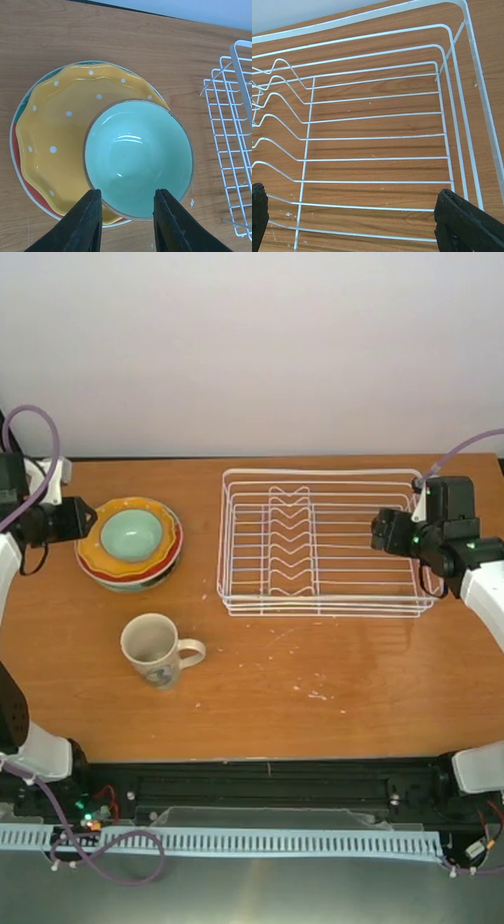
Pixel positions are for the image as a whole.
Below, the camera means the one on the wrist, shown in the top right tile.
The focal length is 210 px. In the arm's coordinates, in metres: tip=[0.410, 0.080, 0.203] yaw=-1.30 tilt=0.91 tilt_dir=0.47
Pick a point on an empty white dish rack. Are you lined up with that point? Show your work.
Empty white dish rack: pixel (382, 121)
Where the gripper would land if lowered straight down: (392, 206)
Offset right in the image ≈ -0.005 m
Offset up in the image ≈ 0.120 m
Image right, in the arm's axes = (cos(yaw), sin(yaw)) = (cos(-1.30), sin(-1.30)) = (0.267, -0.964)
Image up, in the arm's axes = (-sin(yaw), cos(yaw)) = (0.964, 0.267)
Move = offset right · image right + offset up · image up = -0.005 · (0.267, -0.964) + 0.120 · (0.964, 0.267) = (0.114, 0.037) m
New position = tip + move = (0.410, 0.080) + (0.114, 0.037) = (0.524, 0.117) m
Distance to move = √(0.114² + 0.037²) = 0.120 m
Lined up (within 0.02 m)? 0.120 ≥ 0.02, so no
